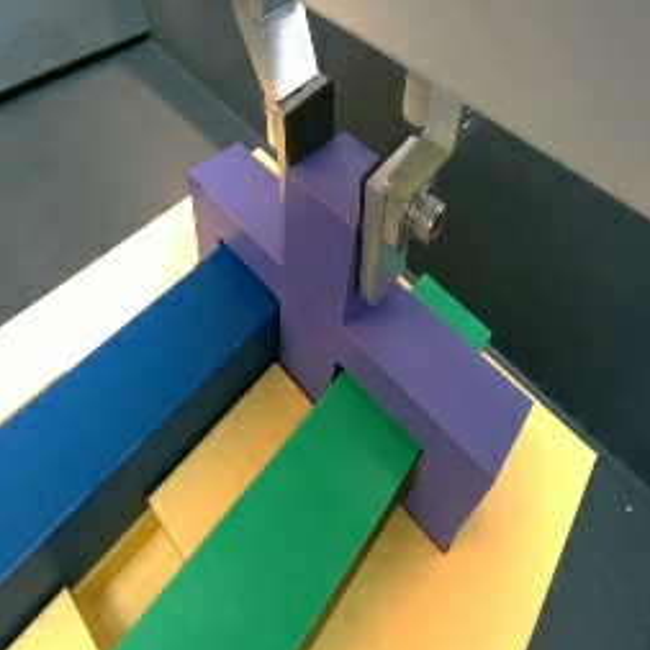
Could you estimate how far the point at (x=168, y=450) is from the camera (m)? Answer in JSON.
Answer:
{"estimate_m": 0.153}
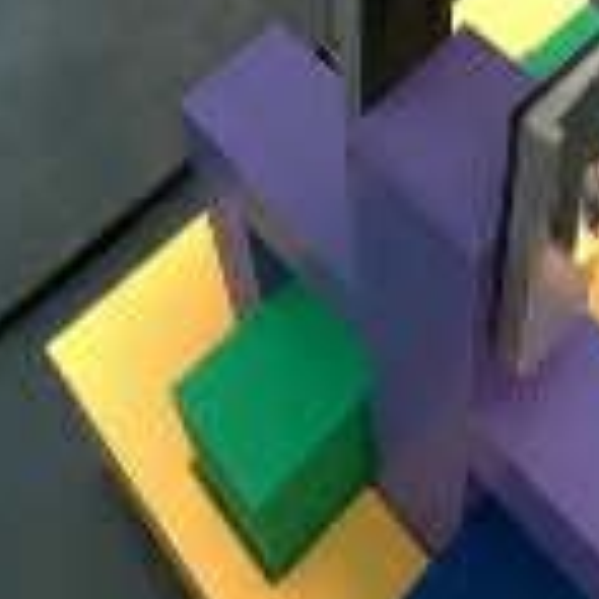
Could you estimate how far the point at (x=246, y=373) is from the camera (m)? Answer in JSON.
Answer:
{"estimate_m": 0.202}
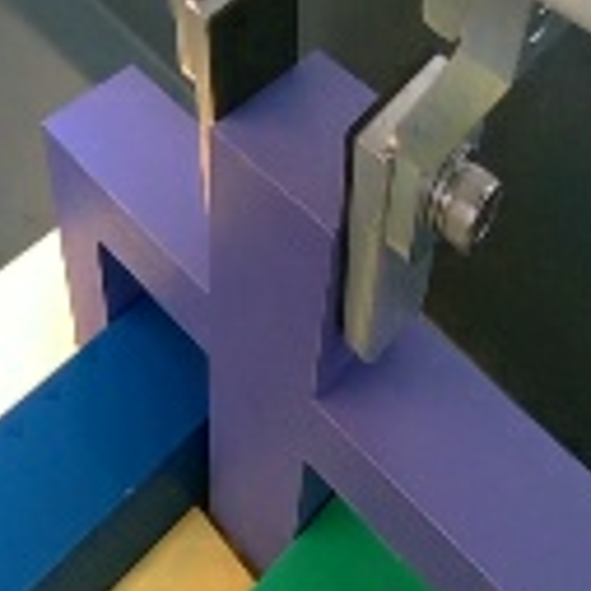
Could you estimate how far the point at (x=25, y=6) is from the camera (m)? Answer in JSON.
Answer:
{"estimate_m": 0.420}
